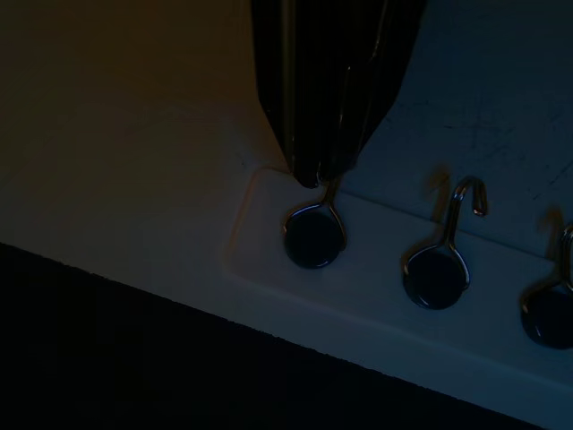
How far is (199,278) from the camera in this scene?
118 mm

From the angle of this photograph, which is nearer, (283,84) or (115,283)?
(283,84)

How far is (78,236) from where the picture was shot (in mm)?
117

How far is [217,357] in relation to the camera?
120mm

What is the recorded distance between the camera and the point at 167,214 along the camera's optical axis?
11.8 centimetres

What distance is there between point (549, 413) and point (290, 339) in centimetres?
8.9

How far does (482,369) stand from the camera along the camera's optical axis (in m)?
0.12

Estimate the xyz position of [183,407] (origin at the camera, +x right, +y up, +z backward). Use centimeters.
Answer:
(-3.5, -6.3, -11.9)

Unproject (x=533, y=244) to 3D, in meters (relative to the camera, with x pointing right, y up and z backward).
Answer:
(0.086, -0.008, -0.121)

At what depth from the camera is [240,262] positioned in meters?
0.12

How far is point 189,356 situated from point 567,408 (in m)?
0.13

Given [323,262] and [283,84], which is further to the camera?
[323,262]

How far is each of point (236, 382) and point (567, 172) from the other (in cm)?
13.7

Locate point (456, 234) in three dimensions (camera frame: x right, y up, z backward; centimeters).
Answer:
(5.8, -0.4, -11.9)

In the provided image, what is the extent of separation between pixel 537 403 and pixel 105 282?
0.15 meters

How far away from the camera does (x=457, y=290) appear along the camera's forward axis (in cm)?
11.4

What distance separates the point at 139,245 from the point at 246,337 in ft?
0.16

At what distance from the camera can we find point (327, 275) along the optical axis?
11.6cm

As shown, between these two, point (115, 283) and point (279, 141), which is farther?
point (115, 283)

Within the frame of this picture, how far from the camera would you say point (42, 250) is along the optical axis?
11.7cm
